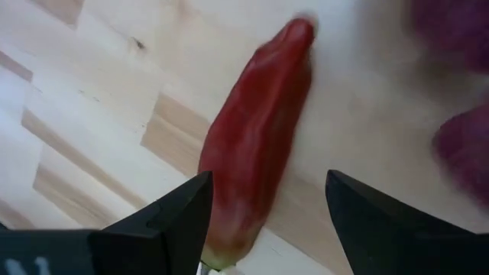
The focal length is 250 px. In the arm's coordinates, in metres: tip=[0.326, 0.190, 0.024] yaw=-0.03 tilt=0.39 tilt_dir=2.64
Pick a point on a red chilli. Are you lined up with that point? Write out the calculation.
Red chilli: at (256, 145)
Going straight down, the gripper lands at: (278, 169)
Error right in the image ≈ -0.008 m
Error up in the image ≈ 0.014 m
Image right, in the arm's axes = (cos(yaw), sin(yaw)) = (cos(-0.03), sin(-0.03)) = (1.000, -0.030)
Image up, in the arm's axes = (-sin(yaw), cos(yaw)) = (0.030, 1.000)
Move = error right × image right + error up × image up = -0.008 × (1.000, -0.030) + 0.014 × (0.030, 1.000) = (-0.008, 0.014) m
New position = tip + move = (0.326, 0.190) + (-0.008, 0.014) = (0.318, 0.204) m
Distance to move = √((-0.008)² + 0.014²) = 0.016 m
Lined up (within 0.02 m)? 0.016 < 0.02, so yes
